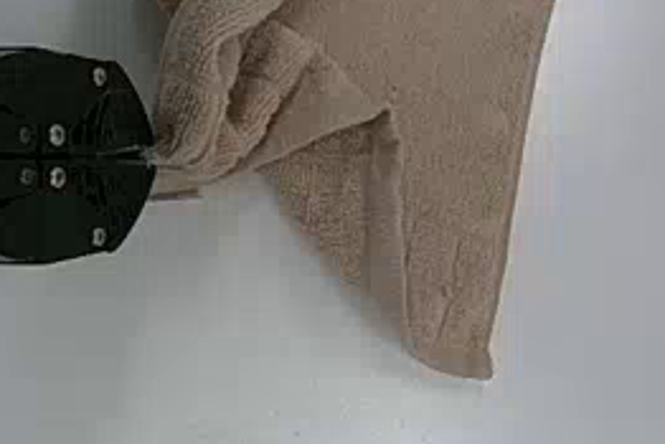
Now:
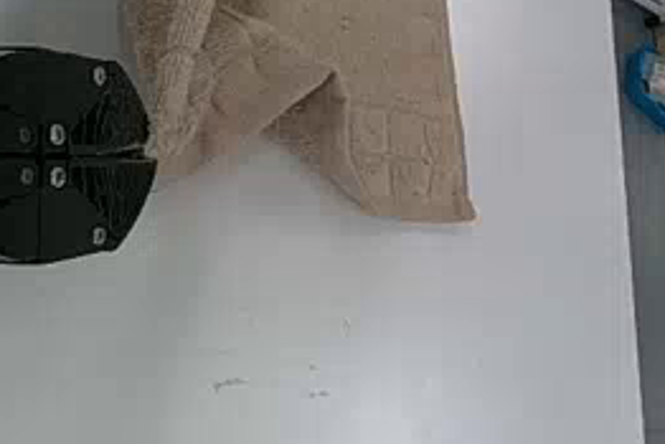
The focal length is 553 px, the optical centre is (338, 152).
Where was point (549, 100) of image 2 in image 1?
[648, 229]
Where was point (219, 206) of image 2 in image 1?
[198, 314]
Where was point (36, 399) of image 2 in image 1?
out of view
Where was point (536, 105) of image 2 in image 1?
[631, 233]
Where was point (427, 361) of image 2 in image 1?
out of view
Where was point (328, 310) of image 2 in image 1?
out of view
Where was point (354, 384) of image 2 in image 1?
out of view
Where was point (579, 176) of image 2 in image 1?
out of view
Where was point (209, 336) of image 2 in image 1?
out of view
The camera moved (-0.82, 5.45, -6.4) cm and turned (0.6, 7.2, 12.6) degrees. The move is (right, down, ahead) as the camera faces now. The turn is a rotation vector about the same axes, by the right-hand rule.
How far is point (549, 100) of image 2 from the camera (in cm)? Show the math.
Same point in image 1: (648, 229)
Lens distortion: small
With the camera's turn undone = (648, 229) rotated by (-0.6, -7.2, -12.6) degrees = (572, 172)
Disparity in y = 172 − 100 = 72 px
Pixels from centre = 172 − 152 = 20 px
Depth = (focal length × move down − pixels from centre × move ahead) / disparity = (553 × 5.45 − 20 × (-6.4)) / 72 = (3013.85 − (-128)) / 72 = 3141.85 / 72 = 43.6 cm
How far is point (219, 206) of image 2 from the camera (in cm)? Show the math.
Same point in image 1: (198, 314)
Lens distortion: small
With the camera's turn undone = (198, 314) rotated by (-0.6, -7.2, -12.6) degrees = (163, 362)
Disparity in y = 362 − 206 = 156 px
Pixels from centre = 362 − 152 = 210 px
Depth = (focal length × move down − pixels from centre × move ahead) / disparity = (553 × 5.45 − 210 × (-6.4)) / 156 = (3013.85 − (-1344)) / 156 = 4357.85 / 156 = 27.9 cm
